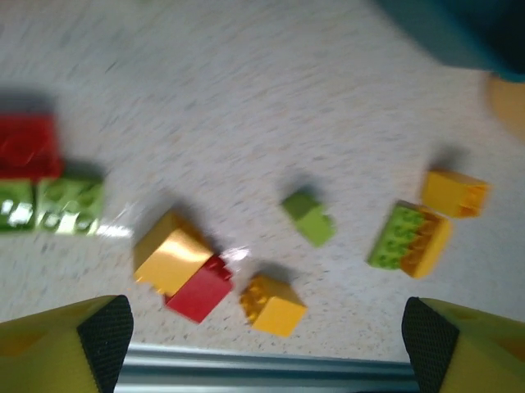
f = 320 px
If this photo were flipped top-to-bottom, which side of the red lego at <208, 286> would the green brick at <405, 220> be on: left or right?
right
Suppose I flip the picture like a mirror. Where does the red lego at <208, 286> land relative to the green brick at <405, 220>: right or left?
right
